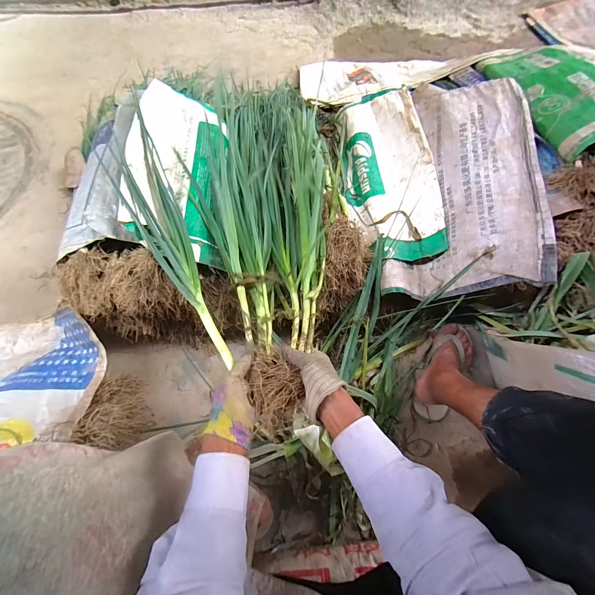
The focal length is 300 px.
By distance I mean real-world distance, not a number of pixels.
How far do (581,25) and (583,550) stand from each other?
88.71 inches

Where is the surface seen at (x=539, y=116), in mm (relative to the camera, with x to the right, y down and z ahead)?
(528, -395, 647)

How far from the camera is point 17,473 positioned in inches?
12.10

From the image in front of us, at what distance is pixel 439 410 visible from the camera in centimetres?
69.2

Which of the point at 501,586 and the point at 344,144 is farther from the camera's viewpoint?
the point at 344,144

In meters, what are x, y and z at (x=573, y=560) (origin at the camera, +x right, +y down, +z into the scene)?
(0.260, 0.248, 0.278)

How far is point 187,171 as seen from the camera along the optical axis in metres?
0.699

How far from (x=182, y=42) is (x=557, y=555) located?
76.40 inches

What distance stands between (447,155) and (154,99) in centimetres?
73.9

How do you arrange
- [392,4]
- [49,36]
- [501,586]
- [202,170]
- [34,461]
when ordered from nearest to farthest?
[501,586] < [34,461] < [202,170] < [49,36] < [392,4]

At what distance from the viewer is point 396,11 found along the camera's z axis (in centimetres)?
146.5

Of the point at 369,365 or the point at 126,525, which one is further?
the point at 369,365

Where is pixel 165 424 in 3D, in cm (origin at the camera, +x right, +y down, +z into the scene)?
(-32.2, 30.9, 72.1)

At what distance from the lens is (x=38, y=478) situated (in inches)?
12.36

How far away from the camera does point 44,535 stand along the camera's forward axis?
0.958ft

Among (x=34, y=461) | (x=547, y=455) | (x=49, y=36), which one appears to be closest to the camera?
(x=34, y=461)

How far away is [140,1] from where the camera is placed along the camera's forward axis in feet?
4.728

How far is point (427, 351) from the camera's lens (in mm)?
774

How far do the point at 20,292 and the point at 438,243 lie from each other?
111.8 centimetres

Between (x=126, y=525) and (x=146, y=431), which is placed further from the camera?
(x=146, y=431)

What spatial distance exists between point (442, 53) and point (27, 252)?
5.950 ft

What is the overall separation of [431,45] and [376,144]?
0.978m

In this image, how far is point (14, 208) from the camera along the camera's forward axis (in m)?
0.958
